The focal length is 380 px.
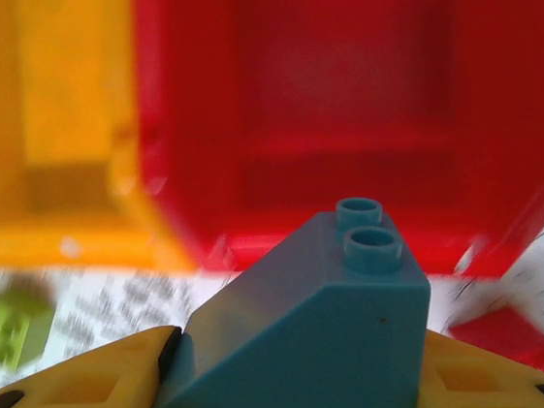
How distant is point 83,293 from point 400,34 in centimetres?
21.0

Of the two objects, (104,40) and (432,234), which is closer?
(432,234)

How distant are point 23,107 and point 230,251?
0.15m

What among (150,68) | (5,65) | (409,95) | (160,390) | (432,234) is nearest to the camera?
(160,390)

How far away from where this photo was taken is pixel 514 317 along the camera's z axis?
162 millimetres

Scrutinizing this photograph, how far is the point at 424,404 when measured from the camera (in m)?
0.06

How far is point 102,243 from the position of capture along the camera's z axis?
0.16 m

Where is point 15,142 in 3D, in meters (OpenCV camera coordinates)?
(-0.136, -0.032, 0.197)

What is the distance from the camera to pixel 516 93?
11.6 centimetres

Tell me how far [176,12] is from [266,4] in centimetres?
7.3

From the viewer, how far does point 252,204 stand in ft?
0.61

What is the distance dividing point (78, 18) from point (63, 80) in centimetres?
3.3

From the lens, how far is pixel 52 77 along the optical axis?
0.652ft

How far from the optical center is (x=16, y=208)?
19.8 cm

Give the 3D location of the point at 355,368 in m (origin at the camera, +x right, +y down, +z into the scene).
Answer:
(0.013, 0.026, 0.060)

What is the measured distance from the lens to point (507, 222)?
4.67 inches

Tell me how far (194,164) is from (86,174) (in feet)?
0.32

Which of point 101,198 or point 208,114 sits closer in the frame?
point 208,114

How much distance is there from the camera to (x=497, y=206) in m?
0.12

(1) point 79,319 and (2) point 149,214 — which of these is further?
(1) point 79,319

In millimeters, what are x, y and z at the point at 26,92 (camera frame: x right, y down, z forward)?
(-132, -60, 201)

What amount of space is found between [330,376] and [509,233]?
8.9 centimetres

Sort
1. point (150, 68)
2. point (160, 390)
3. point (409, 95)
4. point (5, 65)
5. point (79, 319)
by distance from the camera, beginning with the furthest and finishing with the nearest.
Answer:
point (79, 319), point (5, 65), point (409, 95), point (150, 68), point (160, 390)
